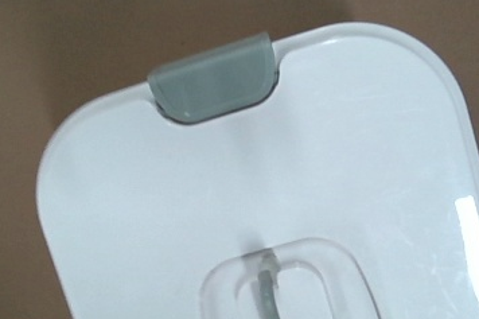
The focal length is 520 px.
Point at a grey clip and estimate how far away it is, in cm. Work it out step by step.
Position in the image: (228, 78)
Opposite edges: (157, 101), (275, 64)
Apparent size = √((275 − 157)² + (101 − 64)²) = 124 px
Real size ≈ 6.3 cm
Depth = focal length × real size ÷ apparent size = 520 × 6.3 ÷ 124 = 26.4 cm
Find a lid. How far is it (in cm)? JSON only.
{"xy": [276, 244], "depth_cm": 27.9}
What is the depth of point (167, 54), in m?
0.414
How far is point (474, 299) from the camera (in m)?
0.277
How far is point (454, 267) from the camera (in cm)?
27.4
